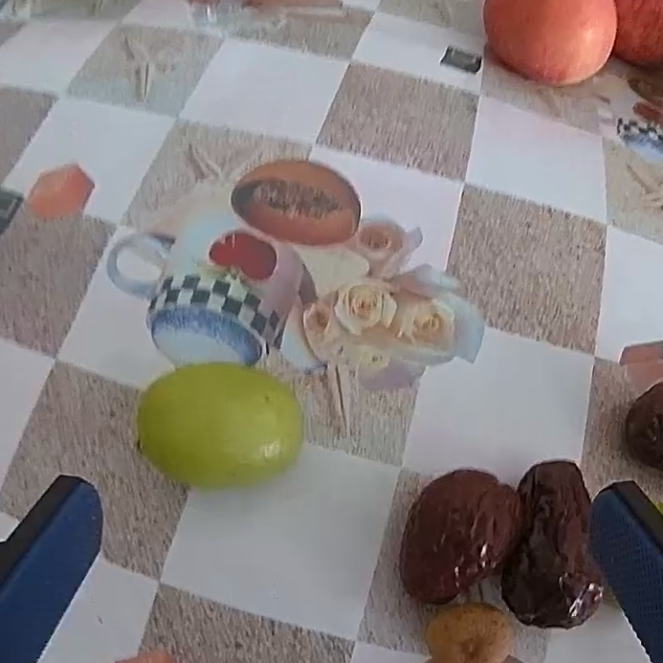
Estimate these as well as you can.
The green pear-shaped fruit at (216, 427) is approximately 0.050 m in width.
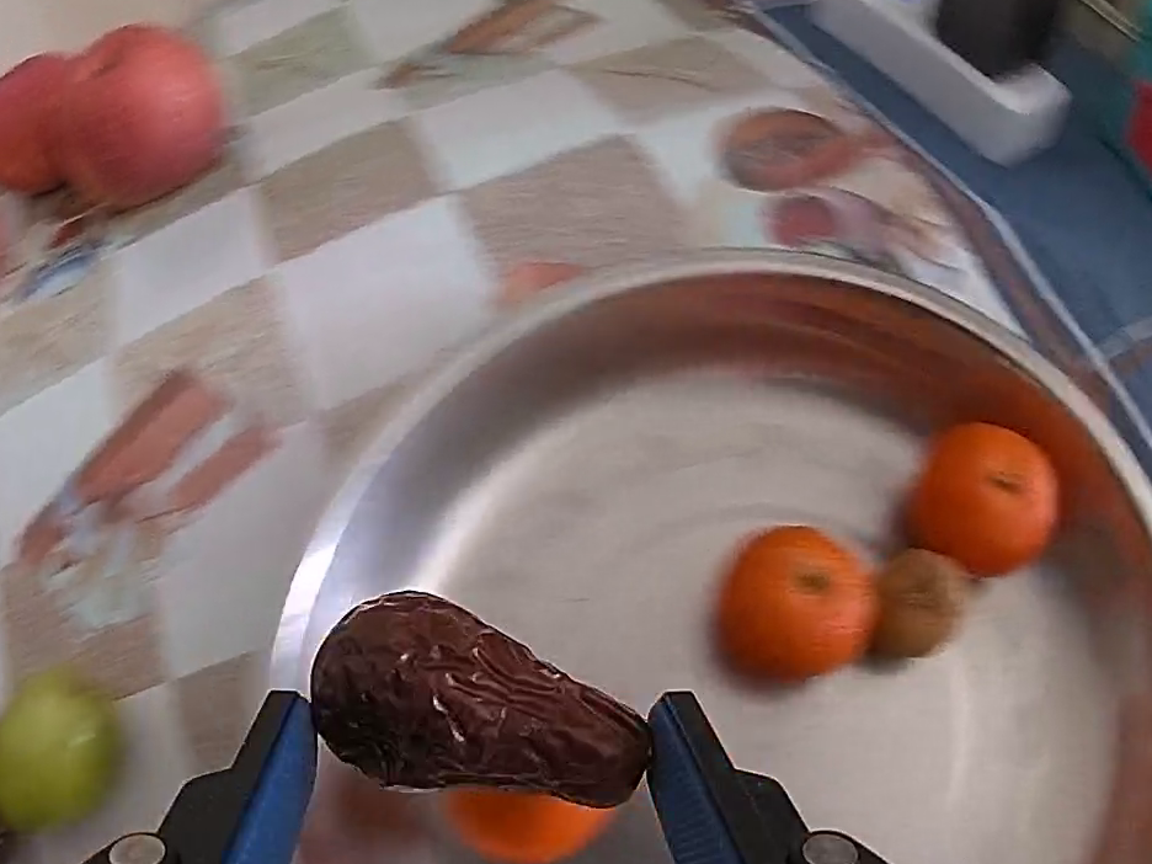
The dark brown wrinkly fruit at (426, 699) is approximately 0.027 m in width.
